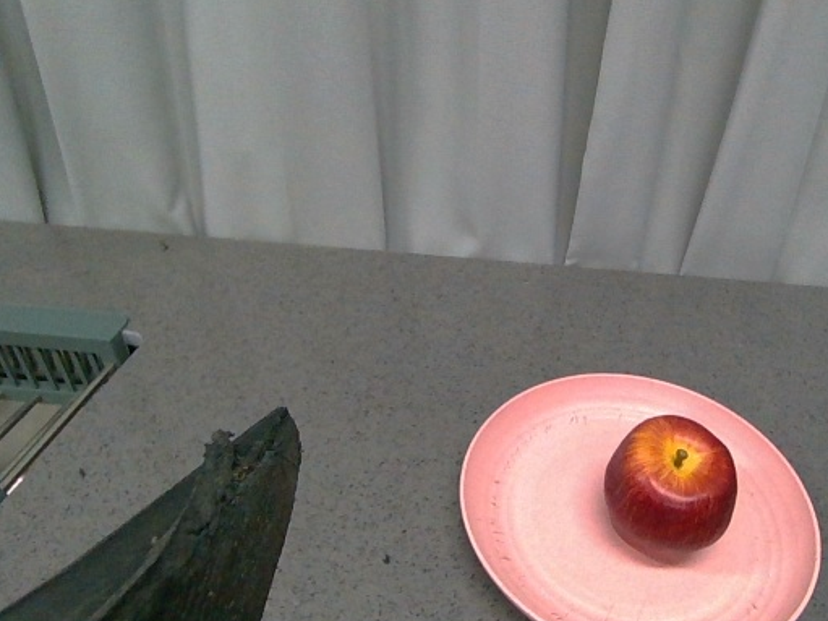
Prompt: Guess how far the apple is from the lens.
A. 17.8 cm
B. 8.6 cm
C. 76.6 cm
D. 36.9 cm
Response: D

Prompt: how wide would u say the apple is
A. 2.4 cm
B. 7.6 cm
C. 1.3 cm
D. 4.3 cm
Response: B

